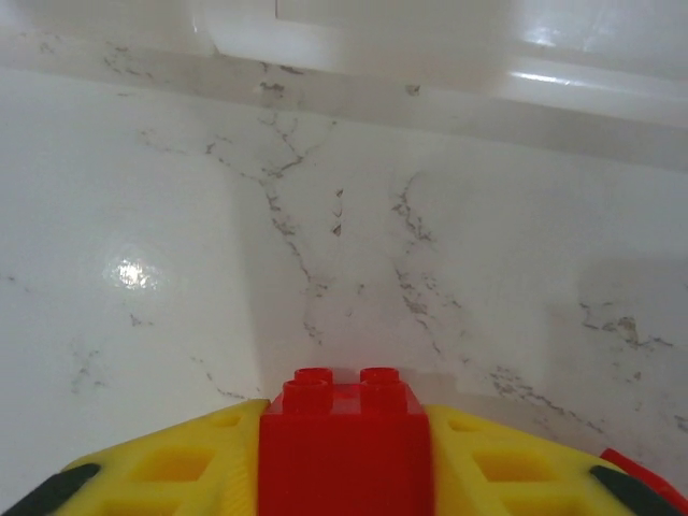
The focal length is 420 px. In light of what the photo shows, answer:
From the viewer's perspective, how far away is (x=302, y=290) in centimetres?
11.3

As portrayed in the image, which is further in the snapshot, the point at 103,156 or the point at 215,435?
the point at 103,156

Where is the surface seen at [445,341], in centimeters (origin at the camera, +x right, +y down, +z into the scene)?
(2.6, 2.1, 11.0)

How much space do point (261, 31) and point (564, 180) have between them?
0.084 meters

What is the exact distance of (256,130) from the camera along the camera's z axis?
0.118 metres

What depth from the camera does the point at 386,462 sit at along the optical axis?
8.0cm

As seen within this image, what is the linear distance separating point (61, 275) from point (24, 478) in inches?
2.14

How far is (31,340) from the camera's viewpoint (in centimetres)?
11.5

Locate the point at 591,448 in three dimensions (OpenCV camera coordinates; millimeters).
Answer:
(63, 47, 106)

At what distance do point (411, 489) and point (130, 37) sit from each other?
139 mm

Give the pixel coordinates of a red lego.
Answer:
[344, 441]

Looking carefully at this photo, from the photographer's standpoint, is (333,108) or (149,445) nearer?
(149,445)

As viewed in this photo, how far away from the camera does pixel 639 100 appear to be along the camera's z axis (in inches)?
3.31

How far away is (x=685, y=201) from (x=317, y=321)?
0.102 metres

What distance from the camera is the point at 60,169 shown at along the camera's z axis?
12.0cm

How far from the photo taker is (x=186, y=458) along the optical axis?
0.071 metres

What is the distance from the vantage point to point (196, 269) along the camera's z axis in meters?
0.115

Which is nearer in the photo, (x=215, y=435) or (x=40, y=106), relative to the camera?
(x=215, y=435)
